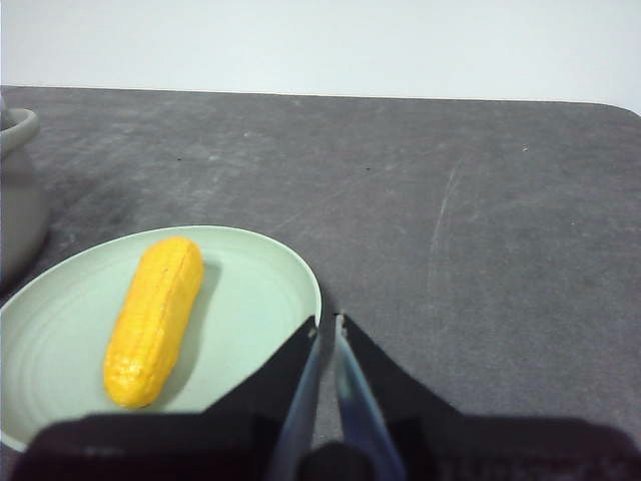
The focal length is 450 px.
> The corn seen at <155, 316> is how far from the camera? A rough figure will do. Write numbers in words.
Twenty-six centimetres
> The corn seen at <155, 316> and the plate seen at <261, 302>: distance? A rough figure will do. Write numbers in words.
Eight centimetres
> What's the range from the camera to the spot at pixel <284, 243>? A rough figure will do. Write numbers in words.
Thirty-nine centimetres
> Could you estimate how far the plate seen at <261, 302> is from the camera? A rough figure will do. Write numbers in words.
Thirty-two centimetres
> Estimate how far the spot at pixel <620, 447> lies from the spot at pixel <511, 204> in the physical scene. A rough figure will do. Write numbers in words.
Forty-two centimetres
